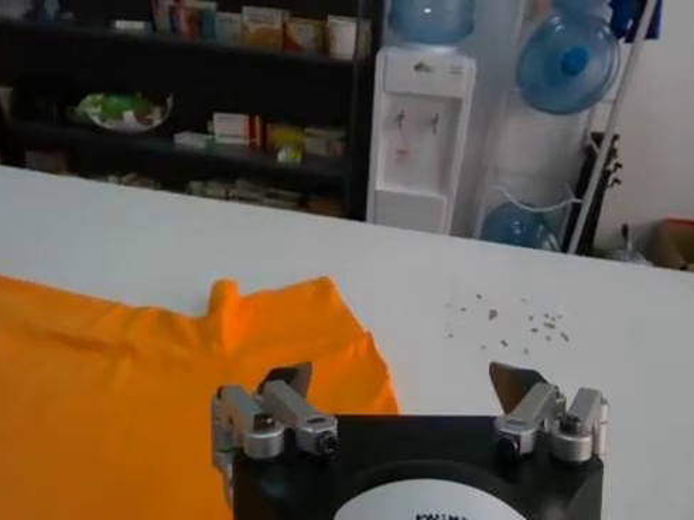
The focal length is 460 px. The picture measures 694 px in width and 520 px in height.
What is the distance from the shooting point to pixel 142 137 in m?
1.876

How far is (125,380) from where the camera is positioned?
36.8 centimetres

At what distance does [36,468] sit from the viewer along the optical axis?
30.5cm

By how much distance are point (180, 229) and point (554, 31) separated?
1.238 meters

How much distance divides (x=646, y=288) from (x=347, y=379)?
368 millimetres

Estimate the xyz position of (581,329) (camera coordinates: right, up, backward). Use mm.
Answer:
(230, -68, -435)

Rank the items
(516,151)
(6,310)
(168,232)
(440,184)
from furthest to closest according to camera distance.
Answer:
(516,151) > (440,184) > (168,232) > (6,310)

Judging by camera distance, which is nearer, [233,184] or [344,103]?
[344,103]

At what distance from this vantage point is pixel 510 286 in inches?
19.54

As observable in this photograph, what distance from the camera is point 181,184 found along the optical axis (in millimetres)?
2175

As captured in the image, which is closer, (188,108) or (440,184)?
(440,184)

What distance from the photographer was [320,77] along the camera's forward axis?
70.29 inches

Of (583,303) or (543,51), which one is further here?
(543,51)

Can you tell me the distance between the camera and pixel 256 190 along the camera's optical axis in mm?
1996

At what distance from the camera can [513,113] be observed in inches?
66.63

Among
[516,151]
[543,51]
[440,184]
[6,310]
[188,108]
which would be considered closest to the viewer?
[6,310]

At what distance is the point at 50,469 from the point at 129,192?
43.7cm

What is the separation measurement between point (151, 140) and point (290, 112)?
549 mm

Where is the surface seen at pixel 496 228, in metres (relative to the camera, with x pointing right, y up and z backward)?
(0.553, 0.117, -1.669)

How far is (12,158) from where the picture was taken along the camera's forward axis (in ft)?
6.235

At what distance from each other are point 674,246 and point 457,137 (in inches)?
38.13

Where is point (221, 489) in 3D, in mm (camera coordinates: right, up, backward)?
(-78, -143, -293)

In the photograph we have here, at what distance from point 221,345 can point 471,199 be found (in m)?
1.566
